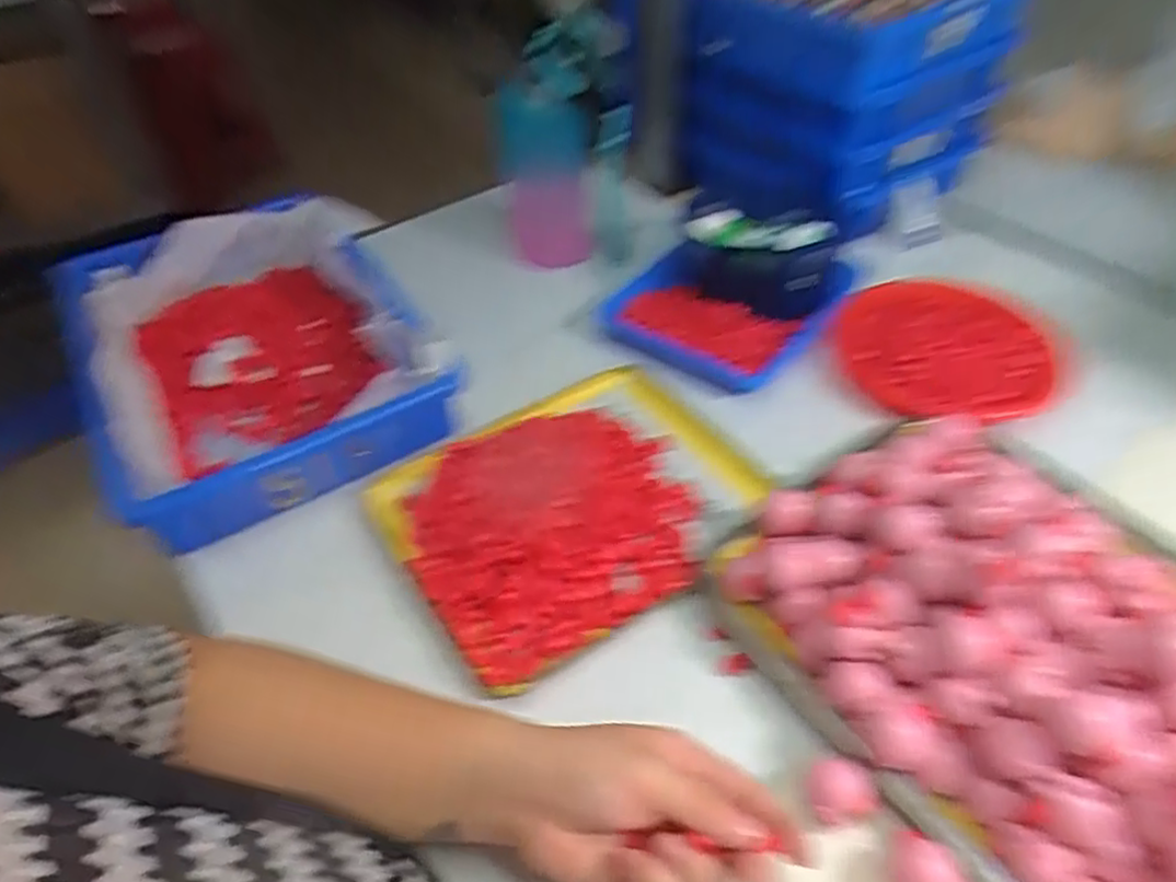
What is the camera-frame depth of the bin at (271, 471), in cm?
63.6
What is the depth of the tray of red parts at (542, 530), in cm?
53.2
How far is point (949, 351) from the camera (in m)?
0.609
